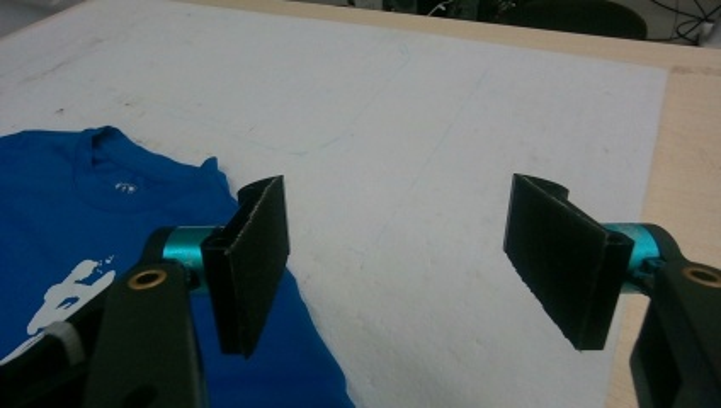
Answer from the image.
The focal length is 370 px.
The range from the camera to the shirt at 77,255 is 23.3 centimeters.
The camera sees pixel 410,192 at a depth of 23.3 centimeters.
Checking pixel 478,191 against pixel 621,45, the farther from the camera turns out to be pixel 621,45.
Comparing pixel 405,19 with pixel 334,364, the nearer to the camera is pixel 334,364.
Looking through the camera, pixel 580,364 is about 15.5 centimeters away.
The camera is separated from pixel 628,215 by 19.9 centimeters.
